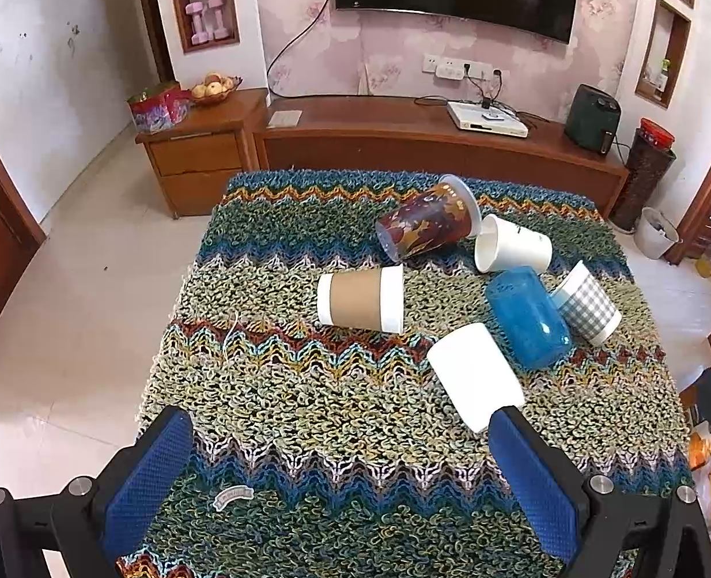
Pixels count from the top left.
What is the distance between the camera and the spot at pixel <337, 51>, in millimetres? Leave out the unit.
1365

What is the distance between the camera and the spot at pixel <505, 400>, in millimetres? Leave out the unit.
279

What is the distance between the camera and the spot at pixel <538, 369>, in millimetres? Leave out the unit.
349

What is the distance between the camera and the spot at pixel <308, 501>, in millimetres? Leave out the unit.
265

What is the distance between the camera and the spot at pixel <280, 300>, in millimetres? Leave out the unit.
405

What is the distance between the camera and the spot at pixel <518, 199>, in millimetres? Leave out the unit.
541

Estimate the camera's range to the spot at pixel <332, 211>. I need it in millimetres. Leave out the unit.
504

